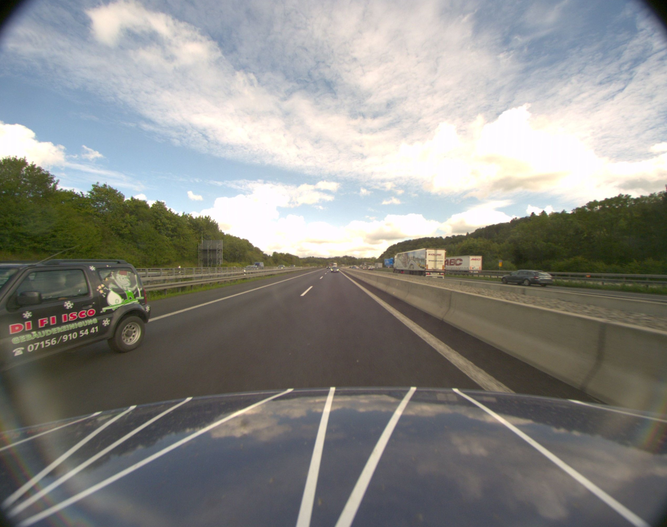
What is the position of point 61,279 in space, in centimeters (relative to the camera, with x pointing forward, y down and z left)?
(362, 24, 413)

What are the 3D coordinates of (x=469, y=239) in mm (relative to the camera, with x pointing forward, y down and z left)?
(67865, -6696, -38628)

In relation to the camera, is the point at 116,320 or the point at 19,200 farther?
the point at 19,200

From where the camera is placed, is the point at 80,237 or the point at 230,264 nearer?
the point at 80,237

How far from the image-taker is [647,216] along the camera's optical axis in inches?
2031

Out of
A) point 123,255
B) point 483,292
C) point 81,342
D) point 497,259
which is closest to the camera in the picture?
point 81,342

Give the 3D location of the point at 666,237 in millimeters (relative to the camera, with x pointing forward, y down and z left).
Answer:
(45087, -4911, -62625)

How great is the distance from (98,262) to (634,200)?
104184mm

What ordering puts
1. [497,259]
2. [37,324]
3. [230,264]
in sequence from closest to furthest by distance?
1. [37,324]
2. [497,259]
3. [230,264]

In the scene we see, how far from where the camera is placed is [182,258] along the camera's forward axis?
168 ft

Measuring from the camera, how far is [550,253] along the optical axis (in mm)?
62286

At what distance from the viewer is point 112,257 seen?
32.7 m

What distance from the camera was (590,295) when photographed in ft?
48.7

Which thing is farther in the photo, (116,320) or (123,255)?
(123,255)

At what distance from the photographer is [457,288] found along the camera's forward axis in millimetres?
10080

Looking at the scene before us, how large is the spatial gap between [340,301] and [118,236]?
44243mm

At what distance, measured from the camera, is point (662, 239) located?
155 ft

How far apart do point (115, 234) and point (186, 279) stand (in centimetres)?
3614

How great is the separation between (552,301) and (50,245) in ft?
145

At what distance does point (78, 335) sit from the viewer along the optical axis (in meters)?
3.63

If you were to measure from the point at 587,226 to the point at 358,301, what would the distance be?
265 ft

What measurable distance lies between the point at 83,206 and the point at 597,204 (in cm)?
10675

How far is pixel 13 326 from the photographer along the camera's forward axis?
2939 mm
